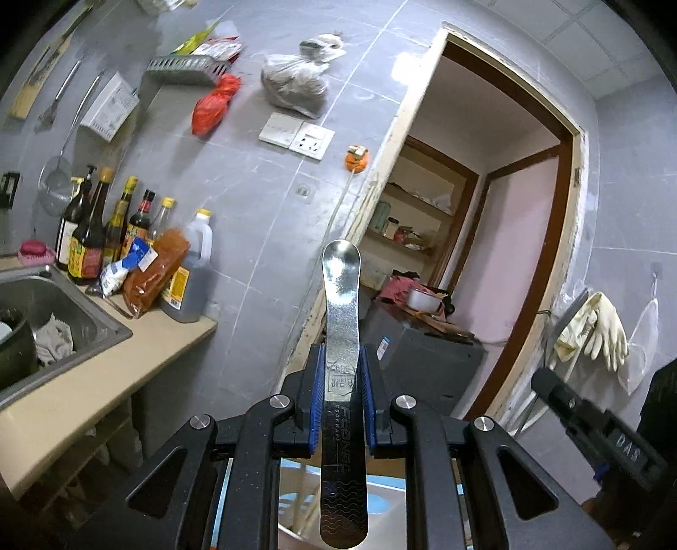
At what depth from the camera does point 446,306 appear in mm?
1637

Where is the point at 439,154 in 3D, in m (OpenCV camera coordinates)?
(0.784, -1.028, 1.750)

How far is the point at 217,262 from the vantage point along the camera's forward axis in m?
0.58

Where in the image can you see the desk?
(85,389)

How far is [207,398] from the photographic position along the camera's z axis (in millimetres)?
624

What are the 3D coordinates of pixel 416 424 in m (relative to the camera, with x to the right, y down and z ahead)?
(0.023, 0.042, 0.067)

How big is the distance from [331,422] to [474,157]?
2.30 meters

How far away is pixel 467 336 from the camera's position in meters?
1.14

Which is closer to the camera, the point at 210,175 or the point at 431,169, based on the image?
the point at 210,175

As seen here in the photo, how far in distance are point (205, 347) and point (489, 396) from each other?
94.6 cm

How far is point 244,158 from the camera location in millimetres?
550

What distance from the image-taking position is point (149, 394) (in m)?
0.61

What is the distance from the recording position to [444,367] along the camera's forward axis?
41.78 inches

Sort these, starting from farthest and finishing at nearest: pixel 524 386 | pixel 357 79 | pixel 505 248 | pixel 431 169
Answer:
pixel 431 169 → pixel 505 248 → pixel 524 386 → pixel 357 79

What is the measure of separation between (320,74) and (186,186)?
0.43m

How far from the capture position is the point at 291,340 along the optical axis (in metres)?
0.62

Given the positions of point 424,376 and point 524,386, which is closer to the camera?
point 524,386

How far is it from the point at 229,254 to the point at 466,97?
1.76 m
